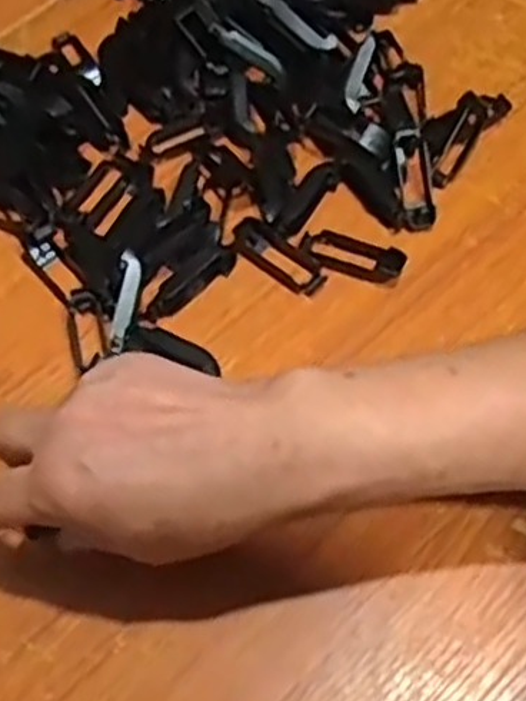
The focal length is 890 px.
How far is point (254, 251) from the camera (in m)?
0.470
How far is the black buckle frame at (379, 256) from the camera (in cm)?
47.1
